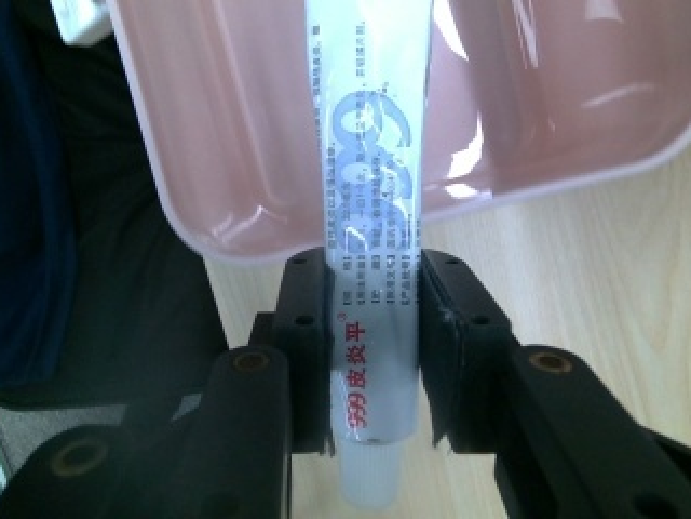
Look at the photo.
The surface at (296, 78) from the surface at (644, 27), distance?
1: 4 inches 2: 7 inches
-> 2
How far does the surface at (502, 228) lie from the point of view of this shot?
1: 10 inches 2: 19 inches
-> 1
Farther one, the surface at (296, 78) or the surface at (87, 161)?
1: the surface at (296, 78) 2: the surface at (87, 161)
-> 2
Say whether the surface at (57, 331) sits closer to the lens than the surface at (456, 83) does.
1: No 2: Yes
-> 1
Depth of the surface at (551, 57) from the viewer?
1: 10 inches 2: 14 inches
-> 1
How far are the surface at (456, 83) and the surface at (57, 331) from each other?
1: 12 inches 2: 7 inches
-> 1
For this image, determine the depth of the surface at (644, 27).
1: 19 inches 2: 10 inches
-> 2
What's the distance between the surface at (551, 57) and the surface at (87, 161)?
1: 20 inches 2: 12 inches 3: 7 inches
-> 2
